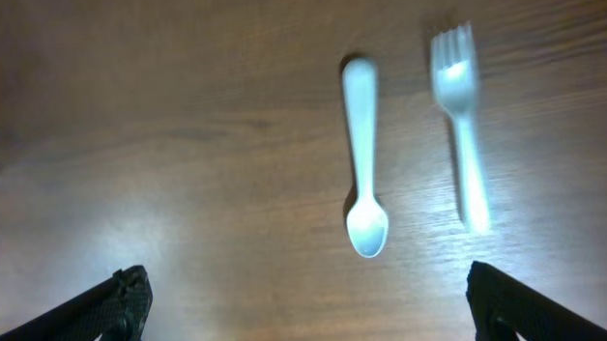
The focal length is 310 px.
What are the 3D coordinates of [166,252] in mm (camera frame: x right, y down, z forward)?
(-140, 84, 318)

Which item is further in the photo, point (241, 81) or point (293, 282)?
point (293, 282)

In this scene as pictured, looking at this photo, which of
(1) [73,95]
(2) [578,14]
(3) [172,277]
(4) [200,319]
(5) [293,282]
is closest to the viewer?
(2) [578,14]

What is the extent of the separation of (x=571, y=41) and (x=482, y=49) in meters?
0.052

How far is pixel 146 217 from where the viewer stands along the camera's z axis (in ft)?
0.994

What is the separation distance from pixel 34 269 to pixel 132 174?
0.670ft

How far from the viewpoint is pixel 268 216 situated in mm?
283

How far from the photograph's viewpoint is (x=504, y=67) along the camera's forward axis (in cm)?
20.8

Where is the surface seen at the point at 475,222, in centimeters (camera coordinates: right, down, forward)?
(13.7, 4.2, 25.1)

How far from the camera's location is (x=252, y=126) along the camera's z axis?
0.249 metres

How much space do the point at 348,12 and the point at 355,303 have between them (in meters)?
0.262

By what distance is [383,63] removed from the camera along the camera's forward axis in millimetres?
217

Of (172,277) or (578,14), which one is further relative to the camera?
(172,277)

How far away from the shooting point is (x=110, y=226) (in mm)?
314

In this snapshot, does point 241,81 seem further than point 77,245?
No

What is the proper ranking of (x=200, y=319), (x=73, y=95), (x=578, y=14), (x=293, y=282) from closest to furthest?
(x=578, y=14) → (x=73, y=95) → (x=293, y=282) → (x=200, y=319)

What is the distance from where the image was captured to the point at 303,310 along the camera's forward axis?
327 millimetres

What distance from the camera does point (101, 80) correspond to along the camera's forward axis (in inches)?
9.82

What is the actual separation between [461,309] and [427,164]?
158mm

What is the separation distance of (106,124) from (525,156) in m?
0.336

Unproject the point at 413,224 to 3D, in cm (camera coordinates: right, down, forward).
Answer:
(9.3, 4.6, 26.7)

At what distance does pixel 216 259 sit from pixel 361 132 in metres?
0.192

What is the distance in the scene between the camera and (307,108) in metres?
0.237
